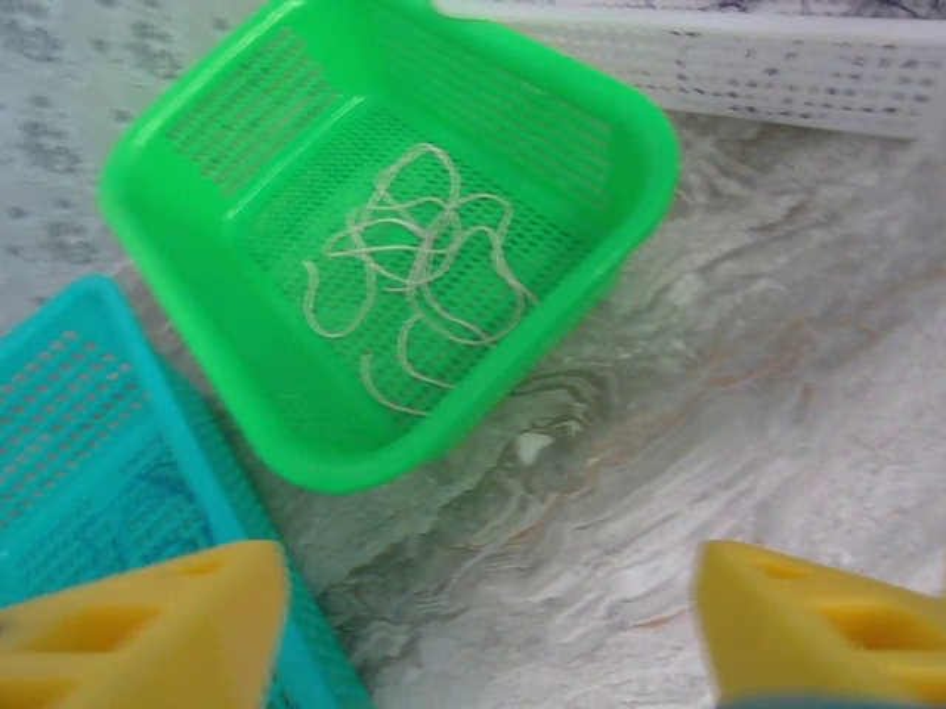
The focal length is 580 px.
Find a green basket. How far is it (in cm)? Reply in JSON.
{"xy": [234, 180], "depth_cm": 48.8}
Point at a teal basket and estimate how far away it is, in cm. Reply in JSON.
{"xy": [123, 479], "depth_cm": 42.1}
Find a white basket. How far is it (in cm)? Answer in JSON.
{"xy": [859, 74], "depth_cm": 29.8}
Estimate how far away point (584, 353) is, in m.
0.353
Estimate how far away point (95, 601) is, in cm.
7.1
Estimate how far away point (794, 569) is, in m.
0.078
